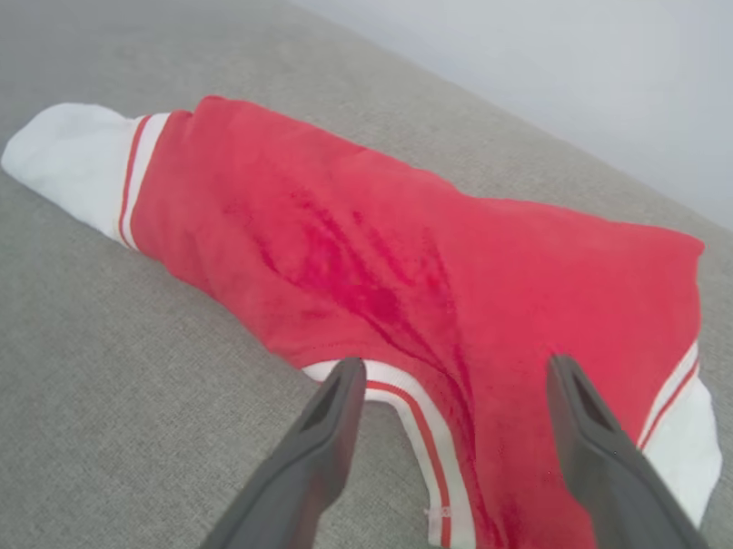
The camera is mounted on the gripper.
pixel column 712, row 187/pixel column 365, row 290 closer to camera ... Pixel column 365, row 290.
camera-to-pixel column 310, row 460 distance ... 81 mm.
pixel column 304, row 112-pixel column 94, row 409 closer to camera ... Pixel column 94, row 409.
pixel column 270, row 330 range from camera ... 205 mm.
camera depth of pixel column 200, row 24 ... 442 mm.
